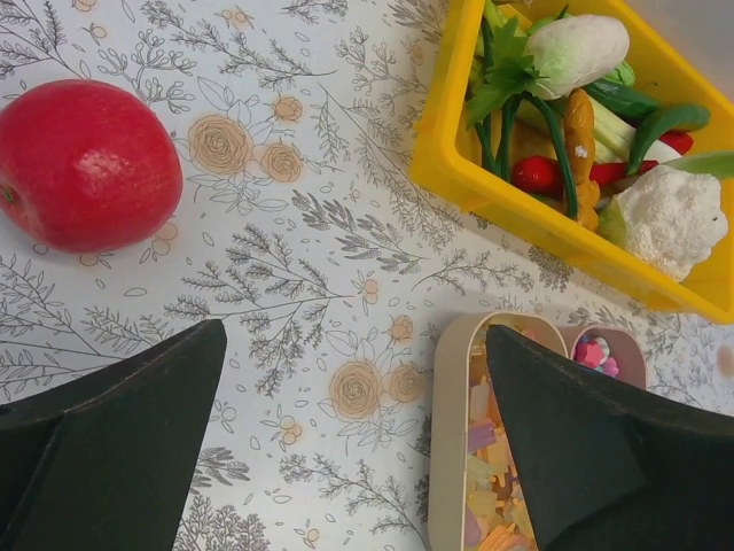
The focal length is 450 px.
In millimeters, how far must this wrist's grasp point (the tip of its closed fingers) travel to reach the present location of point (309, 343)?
149

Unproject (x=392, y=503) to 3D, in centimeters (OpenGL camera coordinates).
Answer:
(2.4, -15.3, -30.7)

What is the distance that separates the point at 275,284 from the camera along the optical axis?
288mm

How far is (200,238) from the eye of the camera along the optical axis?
270 mm

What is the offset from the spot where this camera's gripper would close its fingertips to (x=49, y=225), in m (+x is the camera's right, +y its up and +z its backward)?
(-0.131, 0.041, -0.042)

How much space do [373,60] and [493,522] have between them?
1.162ft

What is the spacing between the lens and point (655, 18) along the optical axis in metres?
0.418

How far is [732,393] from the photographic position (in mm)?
529

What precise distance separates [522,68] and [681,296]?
24.5cm

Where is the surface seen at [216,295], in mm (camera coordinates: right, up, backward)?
(-85, -10, -270)

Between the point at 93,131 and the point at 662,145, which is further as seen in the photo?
the point at 662,145

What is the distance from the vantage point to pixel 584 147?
1.128ft

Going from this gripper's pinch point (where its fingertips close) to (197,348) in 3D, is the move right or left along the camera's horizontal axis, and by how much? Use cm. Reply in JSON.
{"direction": "left", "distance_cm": 4.4}

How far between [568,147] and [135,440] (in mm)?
363

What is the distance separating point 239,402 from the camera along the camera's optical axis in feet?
0.881

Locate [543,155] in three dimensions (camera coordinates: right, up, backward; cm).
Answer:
(16.9, 11.3, -40.8)

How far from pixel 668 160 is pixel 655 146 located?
19 millimetres

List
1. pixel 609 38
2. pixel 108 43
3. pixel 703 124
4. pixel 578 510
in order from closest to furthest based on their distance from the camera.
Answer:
pixel 578 510
pixel 108 43
pixel 609 38
pixel 703 124

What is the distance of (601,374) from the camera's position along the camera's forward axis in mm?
96

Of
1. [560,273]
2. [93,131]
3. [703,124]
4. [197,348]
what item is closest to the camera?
[197,348]

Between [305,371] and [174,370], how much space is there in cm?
18.3

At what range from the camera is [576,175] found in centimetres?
35.8

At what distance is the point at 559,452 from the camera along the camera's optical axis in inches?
3.79

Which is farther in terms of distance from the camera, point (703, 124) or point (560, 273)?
point (703, 124)

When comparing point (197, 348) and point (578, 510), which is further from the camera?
point (197, 348)

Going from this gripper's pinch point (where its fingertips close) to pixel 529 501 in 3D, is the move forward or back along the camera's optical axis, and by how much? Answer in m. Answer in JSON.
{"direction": "back", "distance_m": 0.036}

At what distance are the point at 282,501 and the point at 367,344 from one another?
11.1cm
